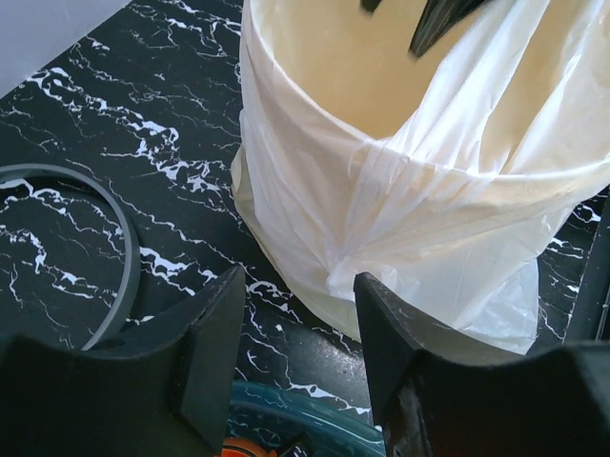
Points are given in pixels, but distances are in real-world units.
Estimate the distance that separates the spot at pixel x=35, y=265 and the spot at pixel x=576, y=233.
Approx. 60.2 centimeters.
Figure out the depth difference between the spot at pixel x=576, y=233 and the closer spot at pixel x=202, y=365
Approx. 34.8 centimeters.
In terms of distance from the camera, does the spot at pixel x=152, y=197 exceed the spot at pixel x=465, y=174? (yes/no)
Yes.
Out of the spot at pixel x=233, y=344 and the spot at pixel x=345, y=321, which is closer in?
The spot at pixel x=233, y=344.
